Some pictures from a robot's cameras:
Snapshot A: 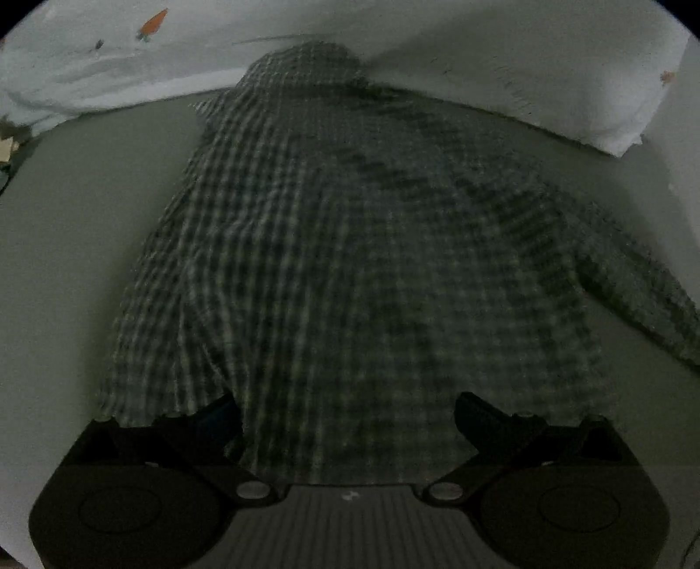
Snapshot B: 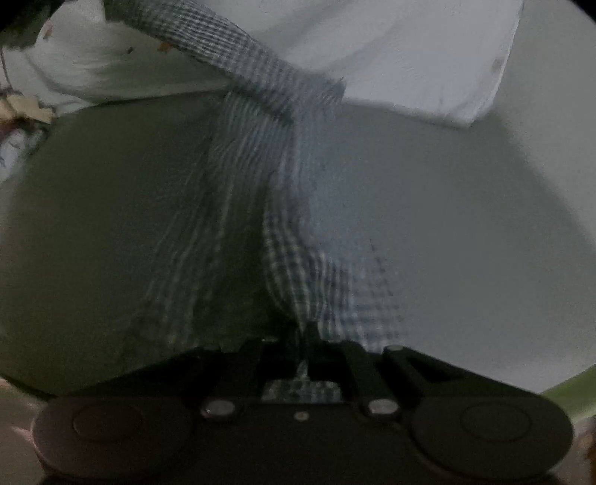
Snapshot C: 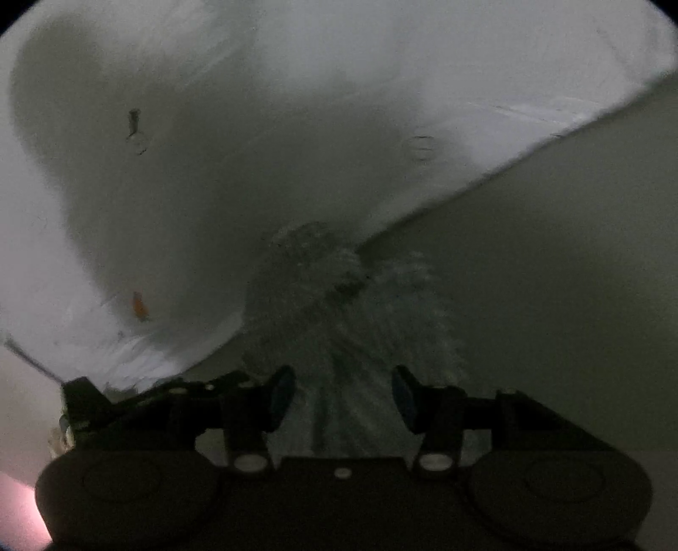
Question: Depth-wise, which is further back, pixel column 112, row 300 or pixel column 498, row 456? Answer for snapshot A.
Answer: pixel column 112, row 300

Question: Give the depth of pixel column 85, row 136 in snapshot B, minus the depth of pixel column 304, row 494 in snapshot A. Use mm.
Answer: 340 mm

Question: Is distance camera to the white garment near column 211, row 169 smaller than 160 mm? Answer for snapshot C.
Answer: no

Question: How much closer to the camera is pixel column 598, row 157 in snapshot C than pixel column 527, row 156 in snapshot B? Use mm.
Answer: 357 mm

